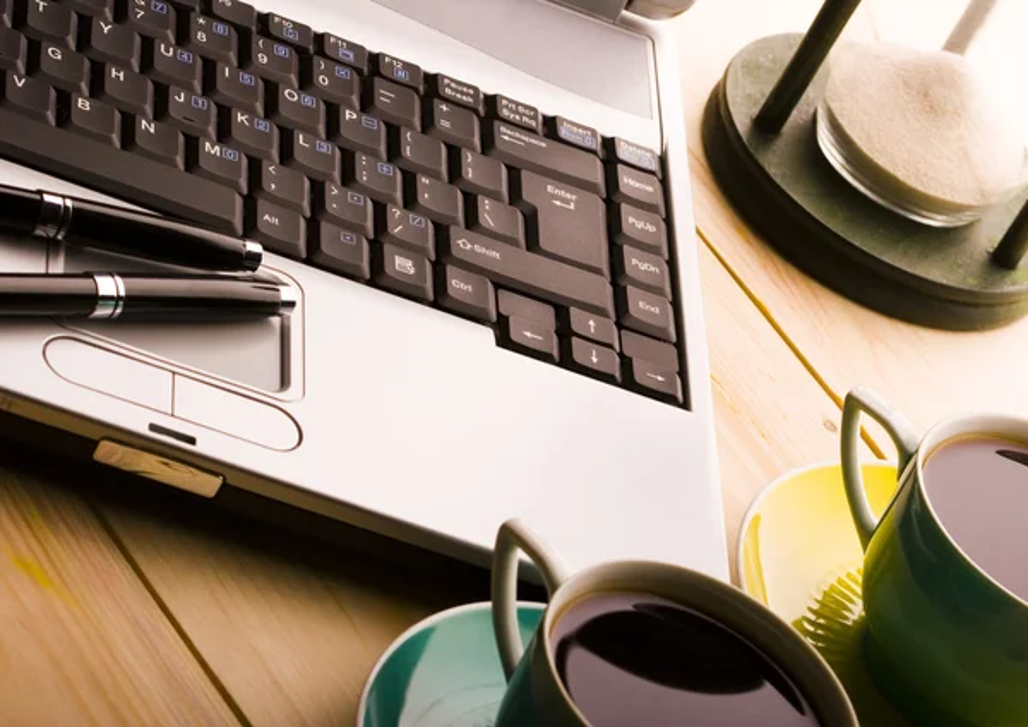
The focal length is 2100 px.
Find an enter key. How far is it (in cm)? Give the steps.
Pixel: (564, 222)
Edge pixels: (519, 179), (609, 266)
Apparent size = √((609 − 519)² + (266 − 179)²) = 125 px
Actual size ≈ 3.5 cm
Distance = focal length × actual size / apparent size = 2100 × 3.5 / 125 = 58.8 cm
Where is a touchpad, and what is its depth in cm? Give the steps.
Pixel: (191, 338)
Edge pixels: (48, 266), (288, 376)
Apparent size = √((288 − 48)² + (376 − 266)²) = 264 px
Actual size ≈ 6.4 cm
Distance = focal length × actual size / apparent size = 2100 × 6.4 / 264 = 50.9 cm
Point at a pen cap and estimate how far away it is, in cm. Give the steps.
Pixel: (160, 239)
Edge pixels: (72, 220), (261, 259)
Apparent size = √((261 − 72)² + (259 − 220)²) = 193 px
Actual size ≈ 4.8 cm
Distance = focal length × actual size / apparent size = 2100 × 4.8 / 193 = 52.2 cm
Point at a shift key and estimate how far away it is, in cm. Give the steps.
Pixel: (530, 271)
Edge pixels: (448, 242), (612, 302)
Apparent size = √((612 − 448)² + (302 − 242)²) = 175 px
Actual size ≈ 4.8 cm
Distance = focal length × actual size / apparent size = 2100 × 4.8 / 175 = 57.6 cm
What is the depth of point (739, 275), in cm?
67.7
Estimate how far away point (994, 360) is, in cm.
68.8
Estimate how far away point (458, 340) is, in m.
0.55
